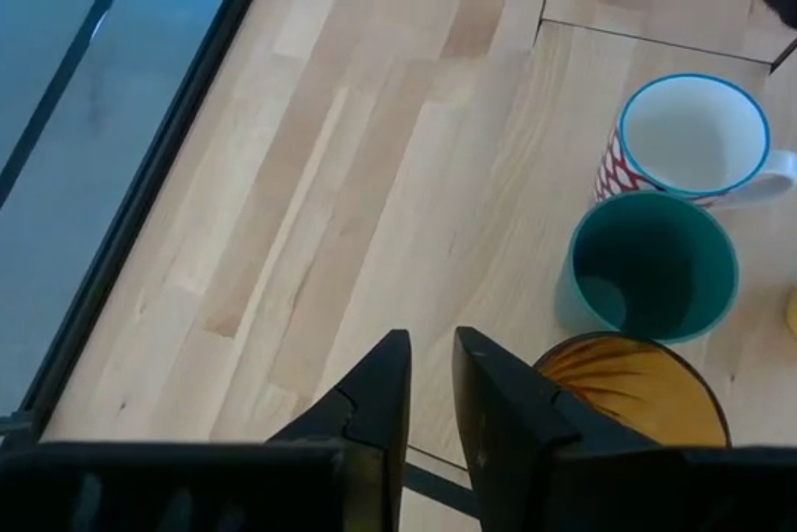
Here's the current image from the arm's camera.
Looking at the dark green cup at 647,282 and the amber tumbler at 625,374, the one lying closer to the gripper's fingertips is the amber tumbler.
the location of the mug at 689,149 relative to the amber tumbler at 625,374, in camera left/right, up/down, forward/back: 72 millimeters right, 132 millimeters up and 59 millimeters forward
